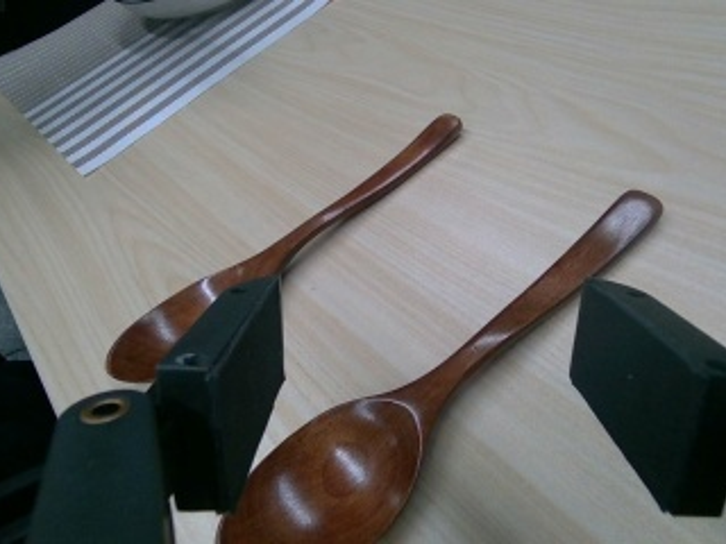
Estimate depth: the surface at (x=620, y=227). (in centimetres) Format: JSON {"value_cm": 17.4}
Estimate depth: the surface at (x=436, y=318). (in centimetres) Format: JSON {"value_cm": 18.0}
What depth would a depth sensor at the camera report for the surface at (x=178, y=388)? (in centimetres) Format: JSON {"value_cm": 6.9}
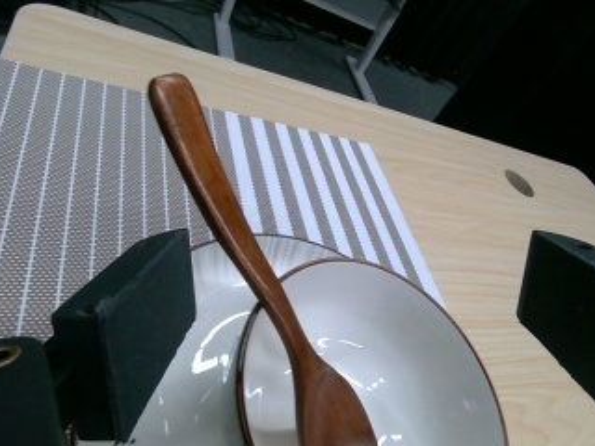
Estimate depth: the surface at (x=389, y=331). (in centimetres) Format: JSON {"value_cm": 19.9}
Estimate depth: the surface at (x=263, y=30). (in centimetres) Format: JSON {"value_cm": 204.9}
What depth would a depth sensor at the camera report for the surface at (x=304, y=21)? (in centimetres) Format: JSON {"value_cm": 229.8}
